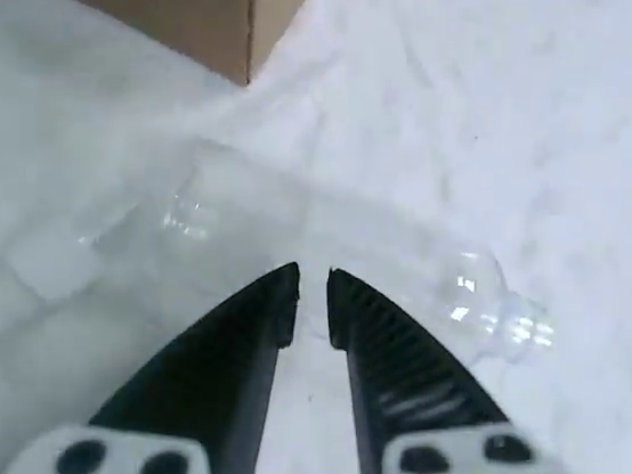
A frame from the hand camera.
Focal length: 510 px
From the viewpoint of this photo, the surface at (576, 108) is 20.8 cm away.
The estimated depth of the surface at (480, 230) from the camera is 18.6 cm.
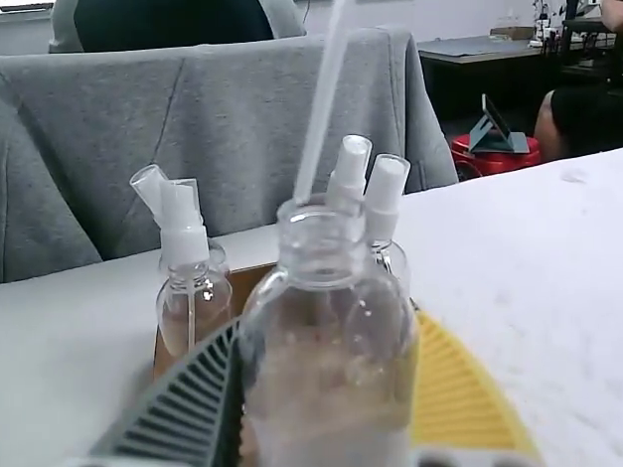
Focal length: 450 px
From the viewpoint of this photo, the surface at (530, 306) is 35.0 cm away.
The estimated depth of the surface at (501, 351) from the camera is 31.1 cm.
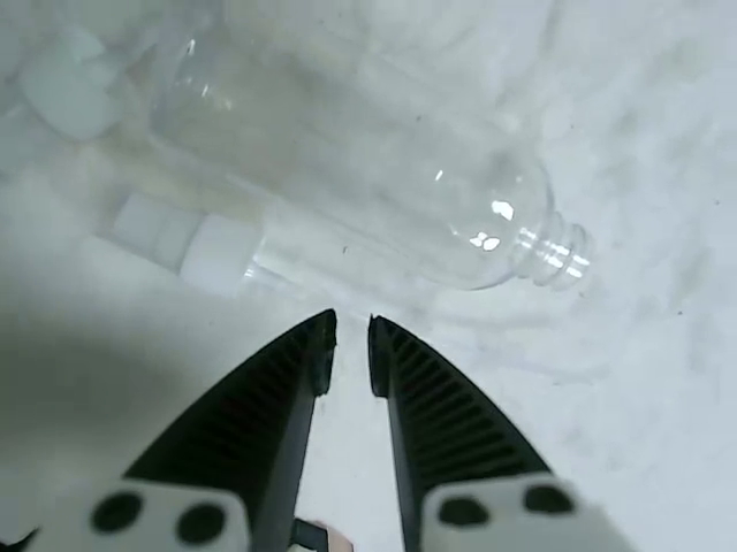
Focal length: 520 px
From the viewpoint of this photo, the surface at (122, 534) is 6.9 cm away.
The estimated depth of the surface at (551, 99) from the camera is 15.9 cm.
